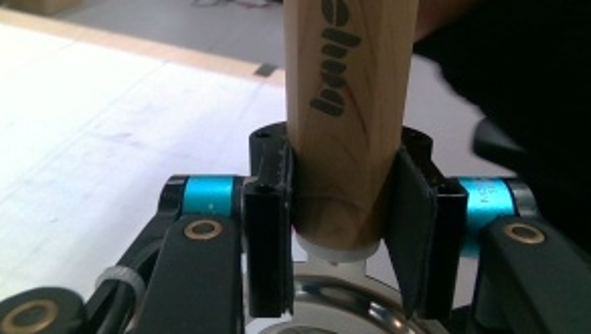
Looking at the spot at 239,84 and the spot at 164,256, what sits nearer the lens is the spot at 164,256.
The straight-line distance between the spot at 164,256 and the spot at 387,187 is 5 cm.
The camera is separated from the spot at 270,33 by 272 cm.
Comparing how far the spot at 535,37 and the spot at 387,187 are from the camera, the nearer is the spot at 387,187.
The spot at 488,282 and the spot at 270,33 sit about 279 cm from each other.
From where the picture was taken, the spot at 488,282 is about 7 cm away.
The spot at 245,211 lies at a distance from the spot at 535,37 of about 19 cm.
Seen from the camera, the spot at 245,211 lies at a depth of 8 cm.
